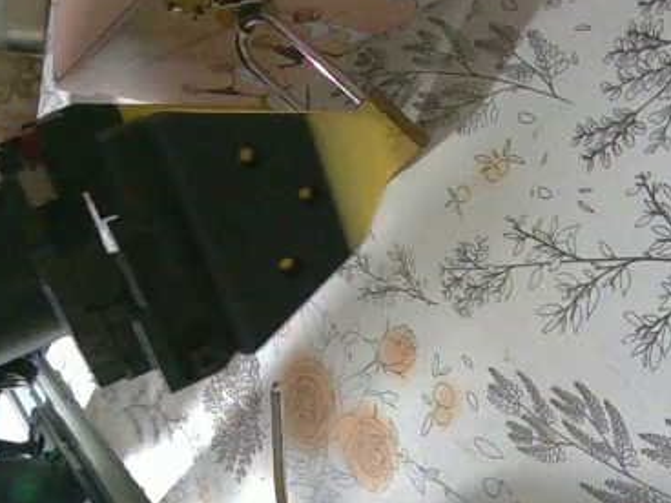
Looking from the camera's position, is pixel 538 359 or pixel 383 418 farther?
pixel 383 418

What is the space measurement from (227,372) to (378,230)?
12.3 centimetres

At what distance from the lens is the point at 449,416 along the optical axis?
22.6 cm

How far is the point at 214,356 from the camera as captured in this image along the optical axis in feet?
0.552

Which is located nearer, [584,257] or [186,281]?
[186,281]

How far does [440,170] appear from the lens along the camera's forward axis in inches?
9.46

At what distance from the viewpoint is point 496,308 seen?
21.6 centimetres

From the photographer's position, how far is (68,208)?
0.167 metres

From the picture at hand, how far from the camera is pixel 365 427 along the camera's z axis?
0.843 ft

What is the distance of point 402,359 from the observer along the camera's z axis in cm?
24.6

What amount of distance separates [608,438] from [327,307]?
12.5 cm

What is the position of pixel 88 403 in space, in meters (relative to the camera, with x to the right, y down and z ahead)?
(-0.178, 0.110, 0.495)

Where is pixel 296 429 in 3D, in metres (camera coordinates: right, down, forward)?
(-0.016, 0.074, 0.291)

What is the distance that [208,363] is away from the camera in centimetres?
16.8

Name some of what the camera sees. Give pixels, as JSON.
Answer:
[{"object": "key", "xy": [278, 463]}]

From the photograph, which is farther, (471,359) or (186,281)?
(471,359)

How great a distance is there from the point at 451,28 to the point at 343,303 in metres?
0.104

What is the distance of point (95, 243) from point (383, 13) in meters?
0.135
